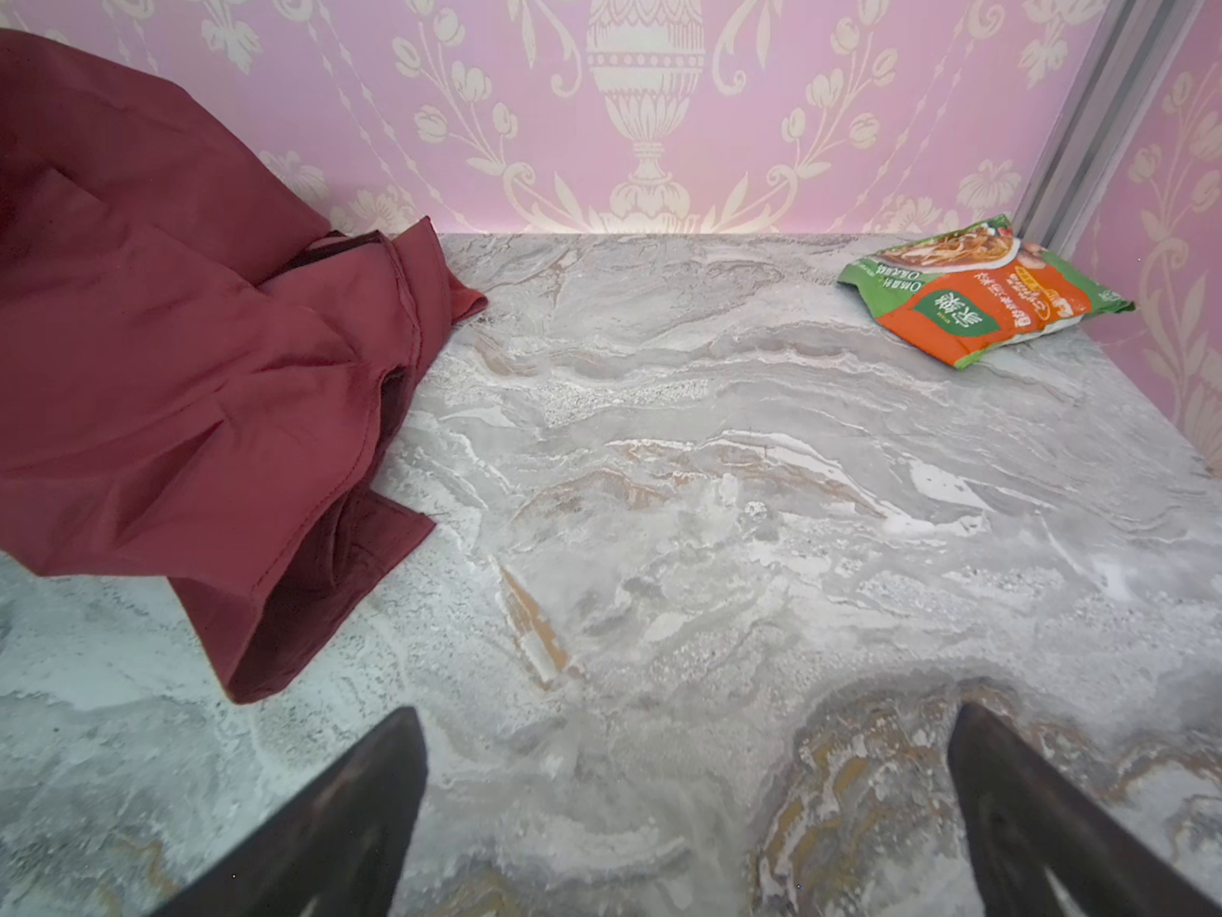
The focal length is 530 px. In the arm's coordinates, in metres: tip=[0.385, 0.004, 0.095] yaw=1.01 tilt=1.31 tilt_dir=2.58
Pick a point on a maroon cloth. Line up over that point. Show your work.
Maroon cloth: at (164, 407)
Where the gripper would land: (672, 859)
Offset right in the image: about -0.187 m
Offset up in the image: about 0.116 m
Image right, in the arm's axes = (cos(yaw), sin(yaw)) = (cos(1.01), sin(1.01)) = (0.532, 0.847)
Image up, in the arm's axes = (-sin(yaw), cos(yaw)) = (-0.847, 0.532)
Move = offset right * image right + offset up * image up = -0.187 * (0.532, 0.847) + 0.116 * (-0.847, 0.532) = (-0.198, -0.097) m
Goal = tip + move = (0.385, 0.004) + (-0.198, -0.097) = (0.187, -0.093) m
Distance to move = sqrt((-0.198)^2 + (-0.097)^2) = 0.220 m
Lined up before moving (within 0.02 m)? 0.220 >= 0.02, so no
